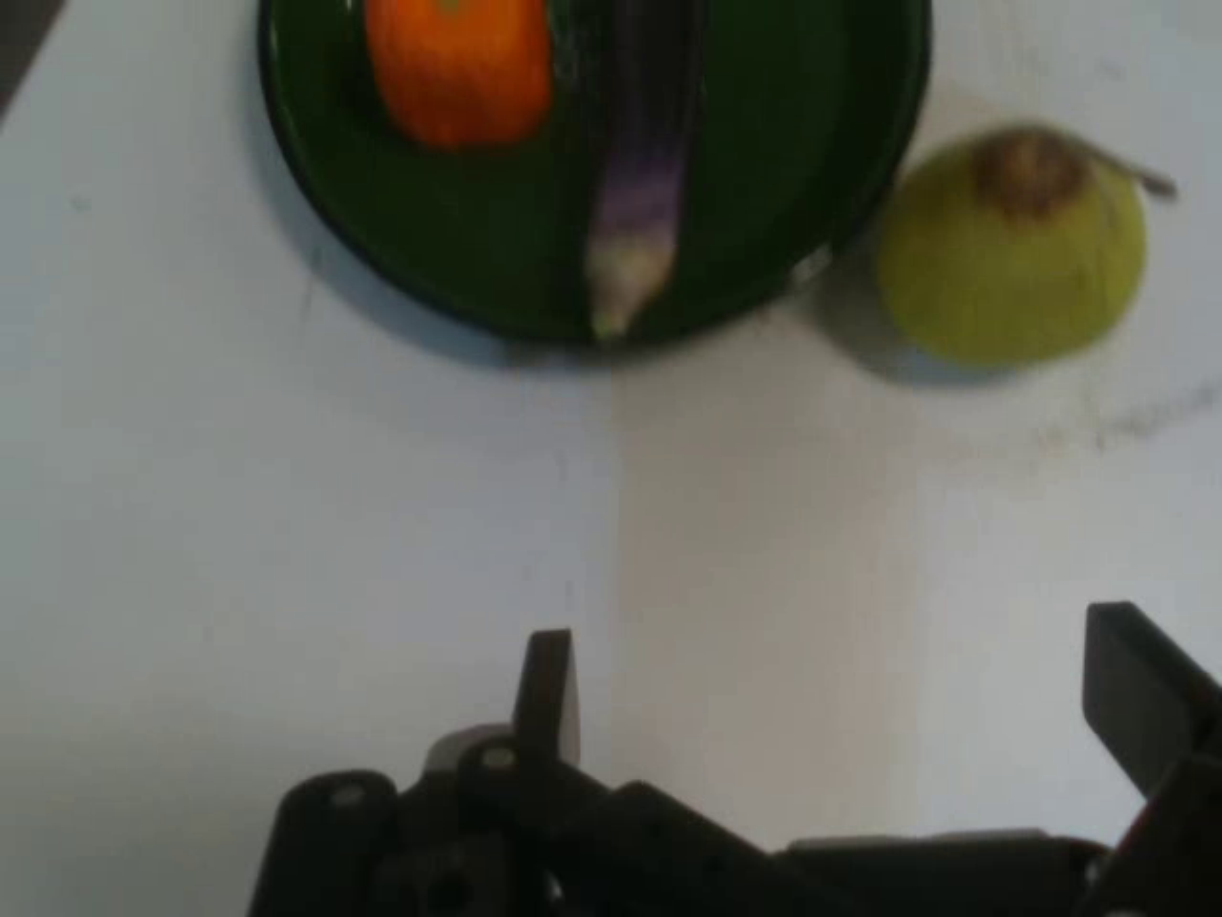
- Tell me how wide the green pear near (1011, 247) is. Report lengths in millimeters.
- Around 76 mm
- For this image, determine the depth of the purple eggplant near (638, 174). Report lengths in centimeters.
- Around 36.6 cm
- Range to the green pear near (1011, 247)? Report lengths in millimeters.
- Around 316 mm
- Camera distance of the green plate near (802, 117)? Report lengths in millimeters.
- Around 400 mm
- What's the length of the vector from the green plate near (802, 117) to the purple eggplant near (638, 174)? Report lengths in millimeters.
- Around 72 mm
